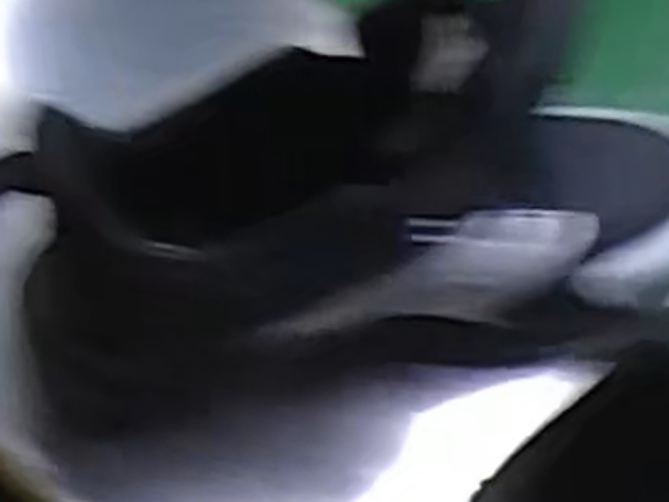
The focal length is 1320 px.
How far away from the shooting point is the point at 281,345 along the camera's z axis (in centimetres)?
43.9

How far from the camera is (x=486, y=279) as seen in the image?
17.19 inches

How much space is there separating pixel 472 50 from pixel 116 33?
237 mm

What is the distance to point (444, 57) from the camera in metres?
0.395

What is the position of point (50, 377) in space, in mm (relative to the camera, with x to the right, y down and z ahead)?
(-96, 43, 444)

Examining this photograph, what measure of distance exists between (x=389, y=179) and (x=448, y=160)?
0.018 meters

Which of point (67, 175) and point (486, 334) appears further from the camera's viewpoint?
point (486, 334)

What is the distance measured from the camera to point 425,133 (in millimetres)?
385

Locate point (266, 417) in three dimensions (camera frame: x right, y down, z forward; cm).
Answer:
(-2.3, 5.7, 45.4)

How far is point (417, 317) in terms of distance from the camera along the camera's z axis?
1.484ft

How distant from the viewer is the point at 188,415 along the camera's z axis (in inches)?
17.70

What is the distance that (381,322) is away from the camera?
448 mm

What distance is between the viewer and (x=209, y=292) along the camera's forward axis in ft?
1.366

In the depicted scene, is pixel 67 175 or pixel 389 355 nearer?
pixel 67 175

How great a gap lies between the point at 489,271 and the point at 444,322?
3.0 cm

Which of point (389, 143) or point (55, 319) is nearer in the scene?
point (389, 143)

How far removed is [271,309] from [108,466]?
0.086 meters

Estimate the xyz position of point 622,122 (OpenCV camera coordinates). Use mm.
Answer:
(106, -47, 495)

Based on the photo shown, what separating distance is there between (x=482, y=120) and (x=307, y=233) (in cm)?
6.3

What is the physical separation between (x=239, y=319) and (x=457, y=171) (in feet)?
0.286

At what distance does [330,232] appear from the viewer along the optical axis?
1.321 feet
